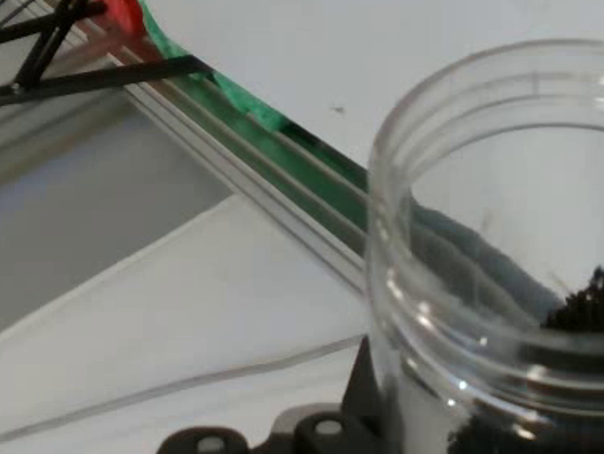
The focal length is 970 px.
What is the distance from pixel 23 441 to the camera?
76.5cm

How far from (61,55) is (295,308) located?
0.485m

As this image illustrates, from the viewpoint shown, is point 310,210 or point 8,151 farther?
point 8,151

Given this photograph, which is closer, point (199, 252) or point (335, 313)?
point (335, 313)

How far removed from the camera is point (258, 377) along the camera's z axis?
0.754 metres

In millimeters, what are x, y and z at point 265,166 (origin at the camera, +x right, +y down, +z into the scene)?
(-32, -53, 848)

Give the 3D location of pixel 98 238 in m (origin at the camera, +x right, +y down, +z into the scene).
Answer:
(-0.195, 0.011, 0.943)

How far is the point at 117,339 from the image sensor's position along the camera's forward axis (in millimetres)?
826

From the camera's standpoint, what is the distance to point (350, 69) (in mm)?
530

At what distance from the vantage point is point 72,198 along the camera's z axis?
1.005m

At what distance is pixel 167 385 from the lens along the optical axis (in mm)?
772

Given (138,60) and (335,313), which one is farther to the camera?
(138,60)

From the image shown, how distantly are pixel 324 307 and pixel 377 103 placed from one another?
302mm

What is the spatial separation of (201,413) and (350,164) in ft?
0.786

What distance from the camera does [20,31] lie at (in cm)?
102.2

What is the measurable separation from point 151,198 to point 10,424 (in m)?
0.276

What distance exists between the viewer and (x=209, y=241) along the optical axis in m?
0.895
